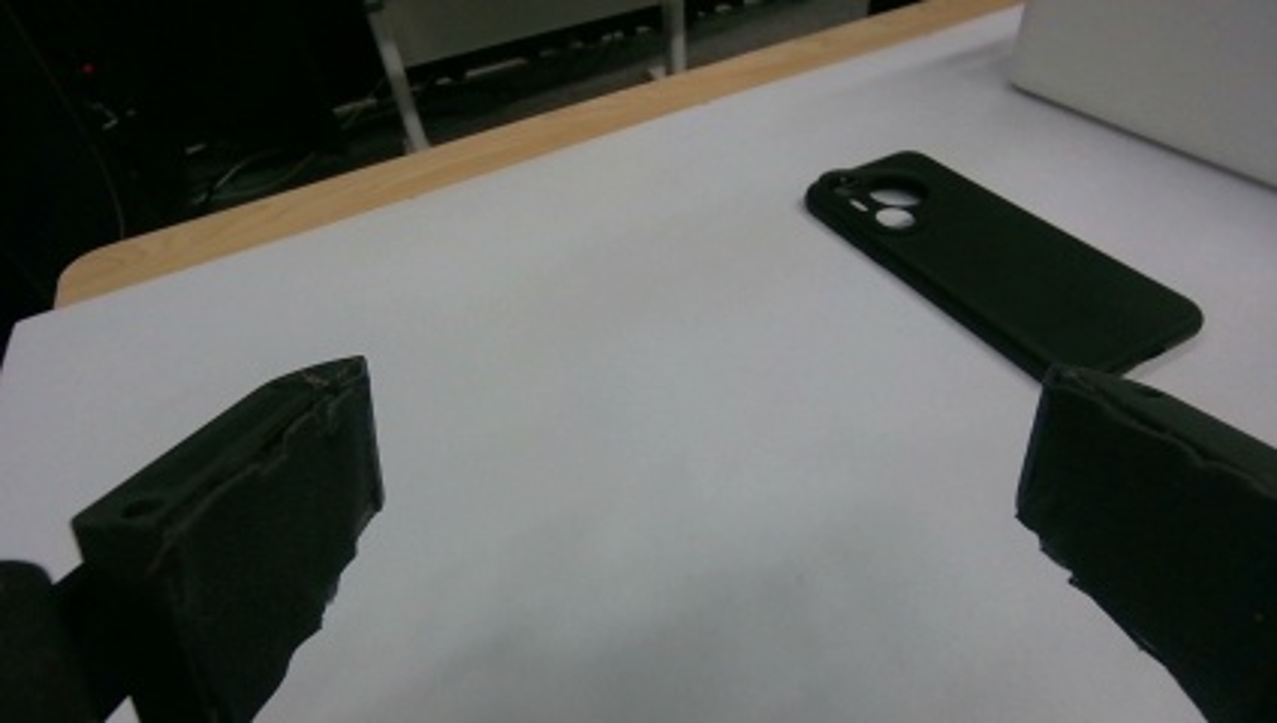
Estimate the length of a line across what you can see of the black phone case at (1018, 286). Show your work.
True size ≈ 16.0 cm
Edge pixels: (821, 179), (1146, 357)
Size in pixels = sqrt((1146 - 821)^2 + (357 - 179)^2) = 371 px
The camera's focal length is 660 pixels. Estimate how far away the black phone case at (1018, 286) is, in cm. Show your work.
Depth = focal length * true size / size in pixels = 660 * 16.0 / 371 = 28.5 cm
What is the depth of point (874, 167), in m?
0.341
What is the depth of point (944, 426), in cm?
23.5
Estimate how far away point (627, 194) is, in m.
0.359
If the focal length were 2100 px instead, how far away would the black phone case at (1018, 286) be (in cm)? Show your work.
Depth = focal length * true size / size in pixels = 2100 * 16.0 / 371 = 90.6 cm
